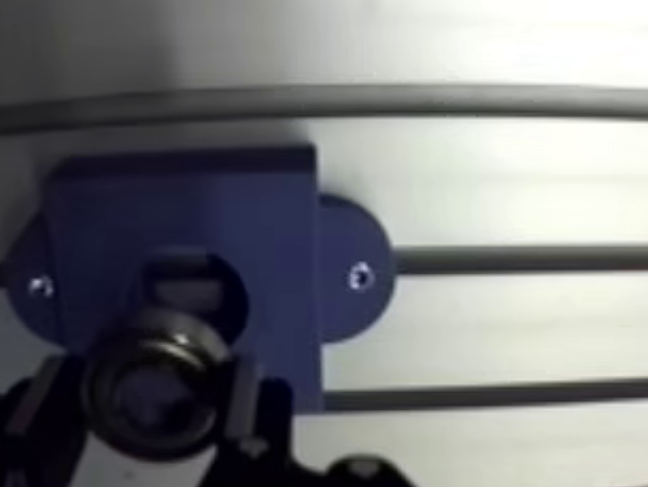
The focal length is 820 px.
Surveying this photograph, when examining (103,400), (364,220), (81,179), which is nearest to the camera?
(103,400)

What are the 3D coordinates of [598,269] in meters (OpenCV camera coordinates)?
(0.088, 0.007, 0.251)

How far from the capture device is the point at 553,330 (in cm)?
25.7

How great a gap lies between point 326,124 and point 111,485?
0.151 metres

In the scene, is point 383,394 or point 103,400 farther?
point 383,394

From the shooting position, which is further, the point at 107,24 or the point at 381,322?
the point at 381,322

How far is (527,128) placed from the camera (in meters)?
0.233

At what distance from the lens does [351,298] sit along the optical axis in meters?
0.239

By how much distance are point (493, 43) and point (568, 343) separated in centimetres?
10.2

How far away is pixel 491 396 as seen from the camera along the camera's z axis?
272 millimetres

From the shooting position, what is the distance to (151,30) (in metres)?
0.220

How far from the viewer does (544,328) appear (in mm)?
257

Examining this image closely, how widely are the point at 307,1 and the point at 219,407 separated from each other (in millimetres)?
114

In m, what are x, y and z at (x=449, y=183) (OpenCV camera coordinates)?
(0.037, -0.018, 0.239)

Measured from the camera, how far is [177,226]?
215mm

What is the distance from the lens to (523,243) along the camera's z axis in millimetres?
246

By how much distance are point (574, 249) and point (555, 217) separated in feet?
0.056

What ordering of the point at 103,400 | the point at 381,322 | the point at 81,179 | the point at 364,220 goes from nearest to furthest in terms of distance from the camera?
1. the point at 103,400
2. the point at 81,179
3. the point at 364,220
4. the point at 381,322

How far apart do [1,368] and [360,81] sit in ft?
0.497

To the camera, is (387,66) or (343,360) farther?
(343,360)

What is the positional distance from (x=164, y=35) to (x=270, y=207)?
58 millimetres

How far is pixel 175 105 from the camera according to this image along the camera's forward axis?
9.14 inches

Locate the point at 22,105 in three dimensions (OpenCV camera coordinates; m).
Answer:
(-0.091, -0.043, 0.232)
